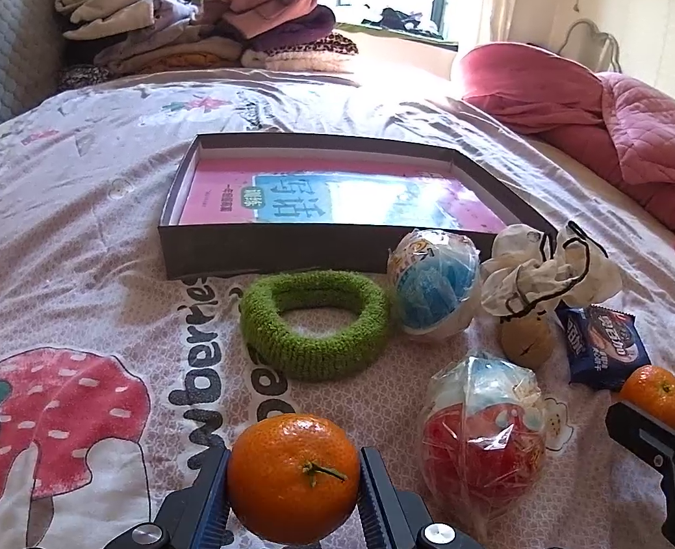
pixel <463, 292> observed depth: 0.173 m.
pixel <155, 367> observed depth: 0.166 m.
pixel <102, 462> observed depth: 0.122 m.
pixel <403, 548> observed depth: 0.067 m.
pixel <257, 95> observed depth: 0.691 m.
